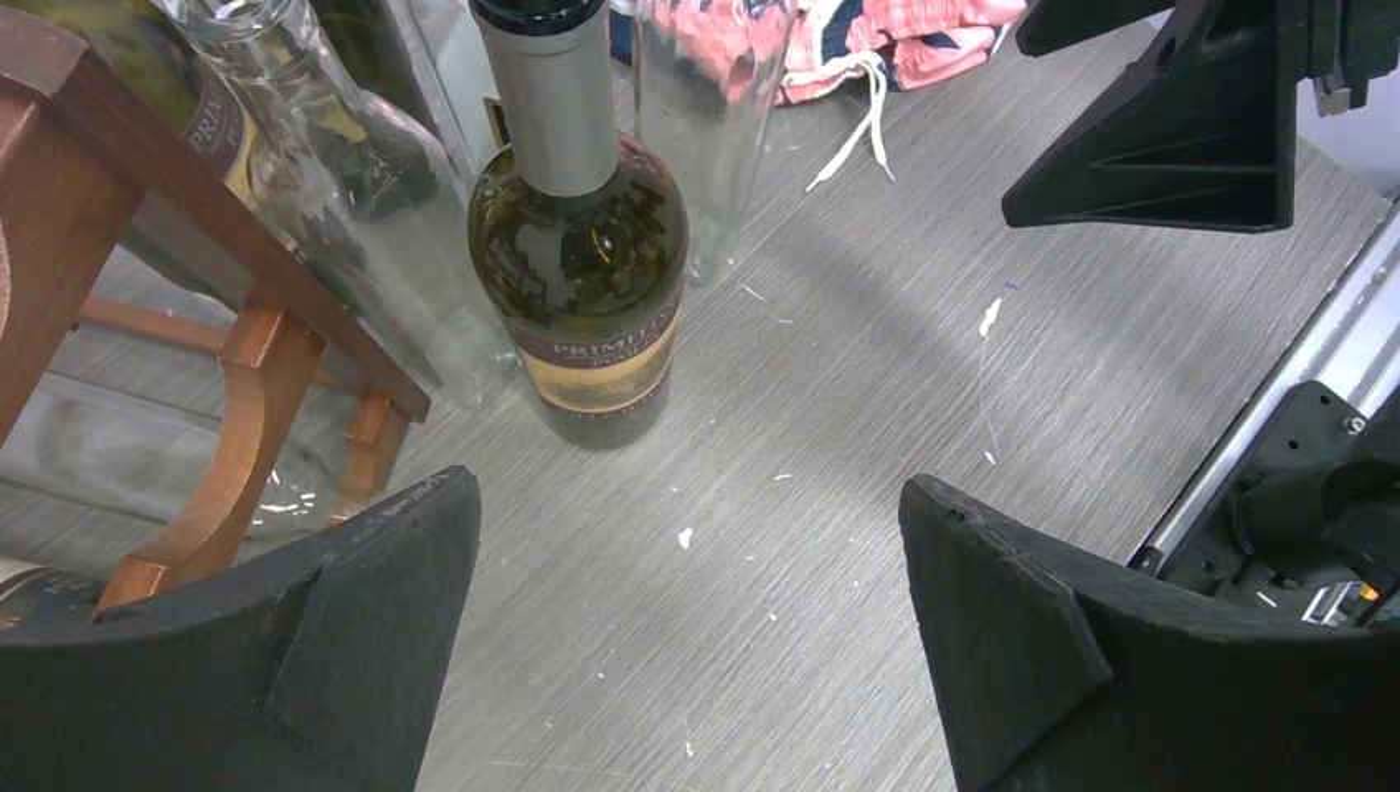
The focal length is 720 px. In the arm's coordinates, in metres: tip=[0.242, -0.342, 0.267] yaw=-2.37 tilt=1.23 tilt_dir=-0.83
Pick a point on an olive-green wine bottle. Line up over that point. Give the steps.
Olive-green wine bottle: at (575, 218)
Where the gripper would land: (659, 593)
Offset right in the image ≈ -0.031 m
Offset up in the image ≈ 0.086 m
Image right, in the arm's axes = (cos(yaw), sin(yaw)) = (cos(-2.37), sin(-2.37)) = (-0.717, -0.697)
Image up, in the arm's axes = (-sin(yaw), cos(yaw)) = (0.697, -0.717)
Move = offset right * image right + offset up * image up = -0.031 * (-0.717, -0.697) + 0.086 * (0.697, -0.717) = (0.082, -0.040) m
Goal = tip + move = (0.242, -0.342) + (0.082, -0.040) = (0.324, -0.382) m
Length of the move = sqrt(0.082^2 + (-0.040)^2) = 0.091 m
Lined up already (within 0.02 m)? 0.091 >= 0.02, so no
